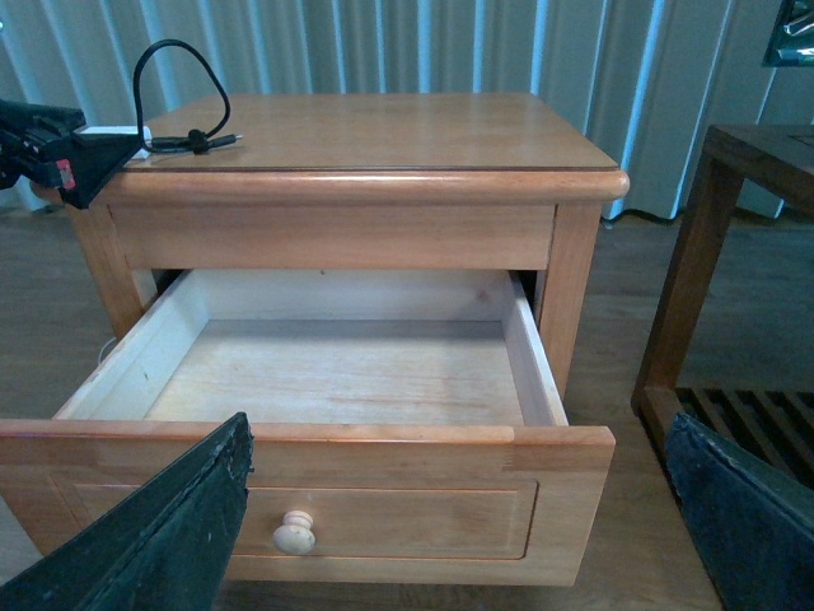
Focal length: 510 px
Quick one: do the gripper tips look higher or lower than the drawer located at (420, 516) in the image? Higher
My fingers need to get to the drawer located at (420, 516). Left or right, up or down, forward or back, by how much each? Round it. Left 0 inches; down 8 inches; forward 5 inches
